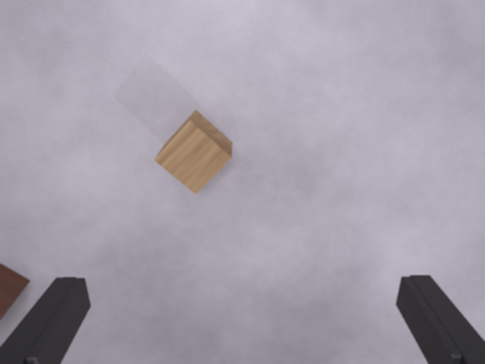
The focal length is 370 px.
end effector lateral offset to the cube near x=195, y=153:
Left: 25 millimeters.
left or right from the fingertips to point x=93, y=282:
Left.
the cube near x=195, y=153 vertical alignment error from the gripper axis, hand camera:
Up: 8 millimeters.
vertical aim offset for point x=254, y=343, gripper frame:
Down: 156 millimeters.
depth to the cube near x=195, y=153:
192 millimeters.
